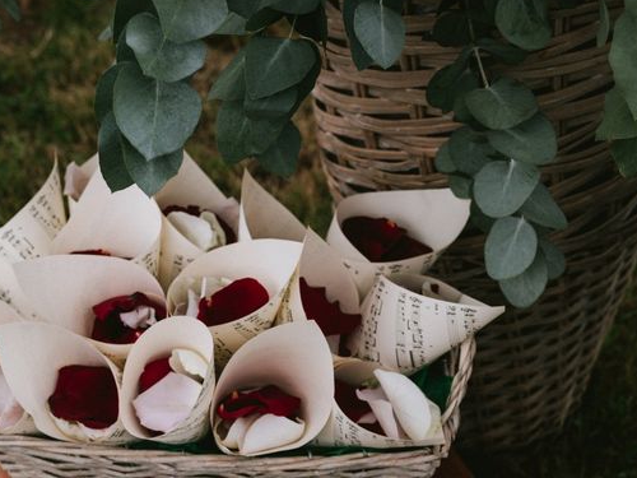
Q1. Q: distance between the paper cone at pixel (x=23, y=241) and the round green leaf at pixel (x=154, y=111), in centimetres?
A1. 31.5 cm

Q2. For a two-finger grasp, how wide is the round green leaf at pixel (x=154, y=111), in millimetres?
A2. 48 mm

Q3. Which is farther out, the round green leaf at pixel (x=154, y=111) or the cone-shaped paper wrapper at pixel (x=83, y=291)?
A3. The cone-shaped paper wrapper

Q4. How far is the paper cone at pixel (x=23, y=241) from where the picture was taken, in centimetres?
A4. 116.2 cm

